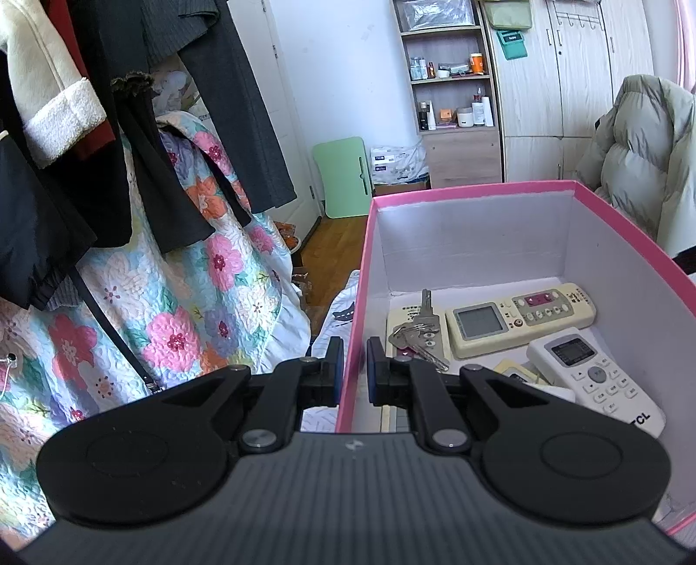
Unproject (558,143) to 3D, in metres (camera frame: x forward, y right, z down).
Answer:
(1.492, 1.184, -0.710)

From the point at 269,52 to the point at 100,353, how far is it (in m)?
2.006

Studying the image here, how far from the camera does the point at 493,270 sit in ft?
1.001

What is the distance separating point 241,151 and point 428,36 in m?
1.501

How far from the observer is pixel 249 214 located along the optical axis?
1.019 m

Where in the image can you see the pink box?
(474, 188)

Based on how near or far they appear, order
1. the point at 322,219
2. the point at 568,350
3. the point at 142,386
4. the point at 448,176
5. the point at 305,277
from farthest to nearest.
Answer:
the point at 322,219
the point at 448,176
the point at 305,277
the point at 142,386
the point at 568,350

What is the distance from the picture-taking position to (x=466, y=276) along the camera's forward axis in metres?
0.313

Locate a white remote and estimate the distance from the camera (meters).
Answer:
(594, 380), 0.161 meters

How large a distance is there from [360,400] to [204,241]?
2.787 ft

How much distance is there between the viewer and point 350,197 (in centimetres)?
236.3

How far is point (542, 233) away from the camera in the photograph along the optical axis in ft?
0.911

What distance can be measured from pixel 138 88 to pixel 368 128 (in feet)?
5.615

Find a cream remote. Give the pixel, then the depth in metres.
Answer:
(518, 315), 0.249 metres

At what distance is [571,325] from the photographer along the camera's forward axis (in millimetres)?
229

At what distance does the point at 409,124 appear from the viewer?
1.960 m

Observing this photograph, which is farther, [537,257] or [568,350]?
[537,257]

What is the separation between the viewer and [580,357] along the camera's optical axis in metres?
0.182

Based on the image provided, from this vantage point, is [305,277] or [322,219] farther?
[322,219]

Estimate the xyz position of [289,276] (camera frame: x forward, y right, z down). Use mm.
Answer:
(1209, -234, 35)
